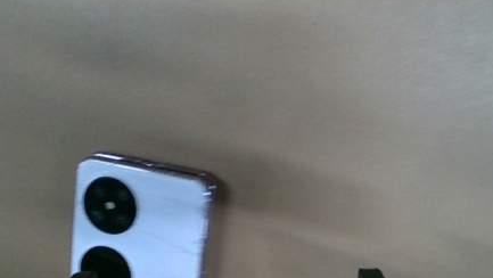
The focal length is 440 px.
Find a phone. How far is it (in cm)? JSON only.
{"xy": [142, 212], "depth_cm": 23.1}
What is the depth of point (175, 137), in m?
0.243
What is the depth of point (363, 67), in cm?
21.9
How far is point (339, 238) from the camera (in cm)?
23.5
